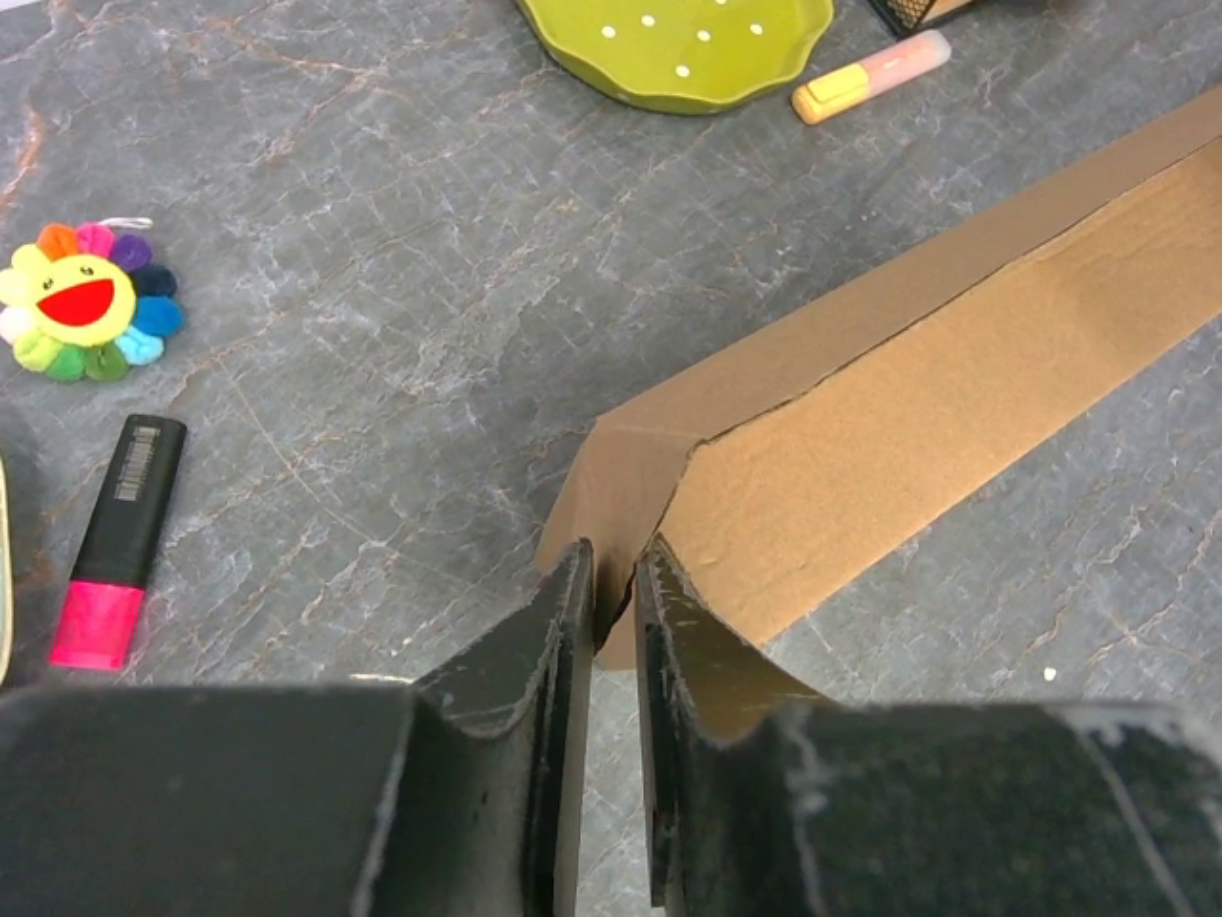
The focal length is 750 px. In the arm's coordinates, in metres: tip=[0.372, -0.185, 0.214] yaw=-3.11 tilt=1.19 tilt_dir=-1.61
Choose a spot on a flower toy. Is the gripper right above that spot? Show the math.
Flower toy: at (90, 310)
Spot straight below the gripper: (545, 633)
Offset right in the image ≈ -0.202 m
Offset up in the image ≈ 0.131 m
Image right, in the arm's axes = (cos(yaw), sin(yaw)) = (cos(-3.11), sin(-3.11)) = (-1.000, -0.032)
Image up, in the arm's axes = (-sin(yaw), cos(yaw)) = (0.032, -1.000)
Move = offset right × image right + offset up × image up = -0.202 × (-1.000, -0.032) + 0.131 × (0.032, -1.000) = (0.206, -0.125) m
Target = tip + move = (0.372, -0.185) + (0.206, -0.125) = (0.578, -0.310) m
Length of the move = √(0.206² + (-0.125)²) = 0.241 m
Lined up (within 0.02 m)? 0.241 ≥ 0.02, so no
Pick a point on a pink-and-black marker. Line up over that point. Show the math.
Pink-and-black marker: at (117, 554)
Spot straight below the gripper: (545, 633)
Offset right in the image ≈ -0.175 m
Offset up in the image ≈ 0.027 m
Image right, in the arm's axes = (cos(yaw), sin(yaw)) = (cos(-3.11), sin(-3.11)) = (-1.000, -0.032)
Image up, in the arm's axes = (-sin(yaw), cos(yaw)) = (0.032, -1.000)
Move = offset right × image right + offset up × image up = -0.175 × (-1.000, -0.032) + 0.027 × (0.032, -1.000) = (0.176, -0.021) m
Target = tip + move = (0.372, -0.185) + (0.176, -0.021) = (0.548, -0.206) m
Length of the move = √(0.176² + (-0.021)²) = 0.177 m
Lined up already (within 0.02 m)? 0.177 ≥ 0.02, so no
